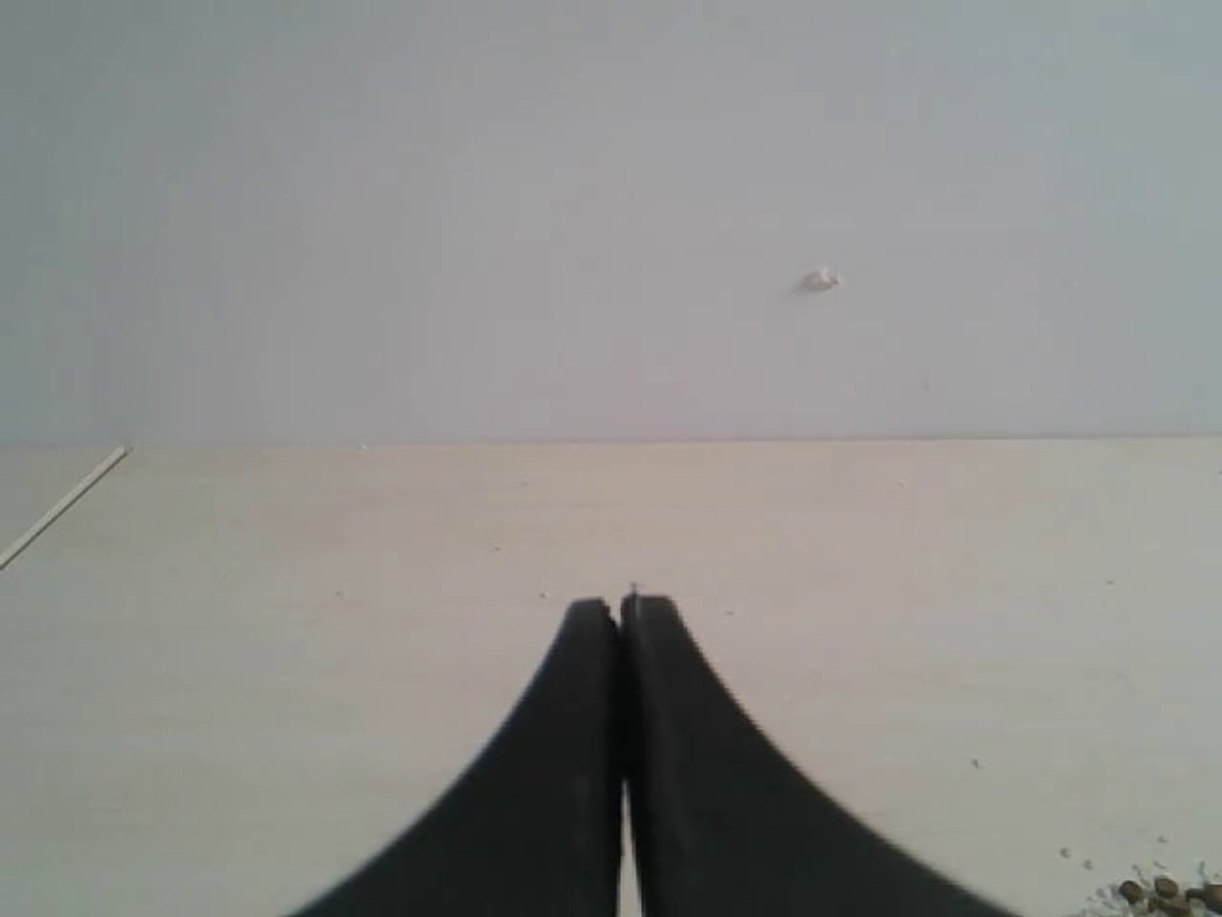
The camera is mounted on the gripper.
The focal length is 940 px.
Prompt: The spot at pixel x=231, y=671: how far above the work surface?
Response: About 0.0 cm.

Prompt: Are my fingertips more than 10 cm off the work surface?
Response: Yep.

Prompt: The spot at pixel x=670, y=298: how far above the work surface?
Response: About 11.4 cm.

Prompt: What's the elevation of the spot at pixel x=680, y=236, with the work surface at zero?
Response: About 15.8 cm.

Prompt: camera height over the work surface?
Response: About 29.6 cm.

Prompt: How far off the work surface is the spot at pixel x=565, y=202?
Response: About 18.3 cm.

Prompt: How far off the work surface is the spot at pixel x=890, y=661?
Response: About 0.0 cm.

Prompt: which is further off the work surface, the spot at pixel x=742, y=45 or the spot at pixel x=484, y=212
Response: The spot at pixel x=742, y=45.

